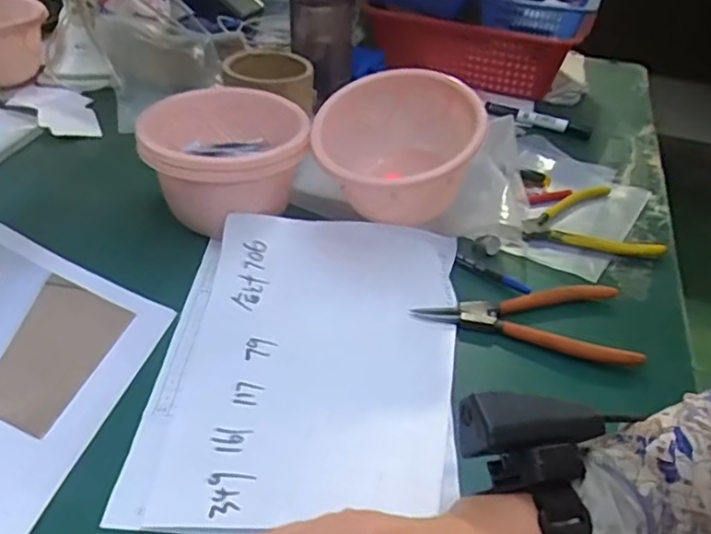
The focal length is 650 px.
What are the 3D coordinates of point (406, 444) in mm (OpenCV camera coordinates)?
(34, 118, 431)

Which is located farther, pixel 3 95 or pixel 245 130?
pixel 3 95

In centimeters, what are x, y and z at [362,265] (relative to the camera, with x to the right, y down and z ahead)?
(0.6, -0.1, 57.1)

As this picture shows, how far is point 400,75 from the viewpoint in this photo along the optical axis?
614mm

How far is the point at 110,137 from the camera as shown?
76.0cm

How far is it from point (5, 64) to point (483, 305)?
70.4 centimetres

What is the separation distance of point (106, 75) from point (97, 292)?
0.460m

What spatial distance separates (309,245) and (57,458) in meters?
0.272

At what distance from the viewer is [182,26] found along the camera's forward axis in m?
0.874

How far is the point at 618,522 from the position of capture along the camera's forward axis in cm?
31.2

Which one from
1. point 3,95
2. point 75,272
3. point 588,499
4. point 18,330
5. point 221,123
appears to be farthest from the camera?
point 3,95

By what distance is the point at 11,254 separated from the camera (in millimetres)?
488

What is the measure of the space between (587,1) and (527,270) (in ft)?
2.118

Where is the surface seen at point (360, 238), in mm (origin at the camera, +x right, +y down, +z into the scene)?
(5, -26, 588)

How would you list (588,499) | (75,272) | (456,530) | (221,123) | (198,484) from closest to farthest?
(456,530) → (588,499) → (198,484) → (75,272) → (221,123)

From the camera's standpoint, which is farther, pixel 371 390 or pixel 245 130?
pixel 245 130

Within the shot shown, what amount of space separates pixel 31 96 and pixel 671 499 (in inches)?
32.68

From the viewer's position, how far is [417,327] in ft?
1.724

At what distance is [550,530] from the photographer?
307 millimetres

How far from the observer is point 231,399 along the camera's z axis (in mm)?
451

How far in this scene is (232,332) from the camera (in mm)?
506

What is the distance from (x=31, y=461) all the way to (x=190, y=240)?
26.6 centimetres

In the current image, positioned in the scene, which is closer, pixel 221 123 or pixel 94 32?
pixel 221 123
